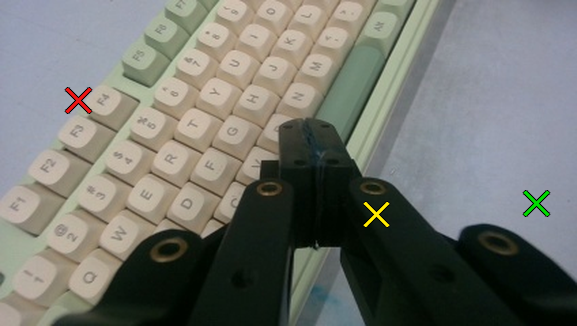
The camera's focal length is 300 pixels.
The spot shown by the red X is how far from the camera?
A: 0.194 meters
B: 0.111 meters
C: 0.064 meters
A
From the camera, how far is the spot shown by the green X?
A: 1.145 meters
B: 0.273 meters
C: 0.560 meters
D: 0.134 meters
D
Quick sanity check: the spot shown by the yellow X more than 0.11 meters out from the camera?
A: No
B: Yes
A
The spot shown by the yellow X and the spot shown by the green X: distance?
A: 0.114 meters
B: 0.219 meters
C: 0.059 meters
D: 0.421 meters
A
